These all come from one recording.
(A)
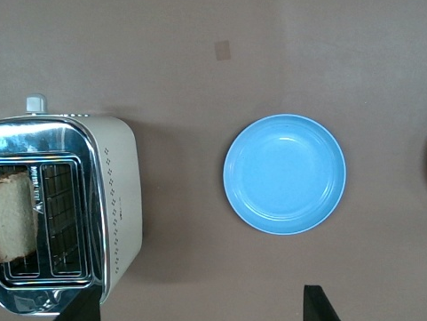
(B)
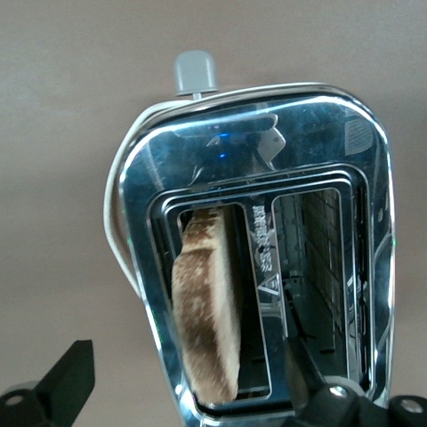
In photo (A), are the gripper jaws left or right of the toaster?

Right.

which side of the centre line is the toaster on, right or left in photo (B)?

Right.

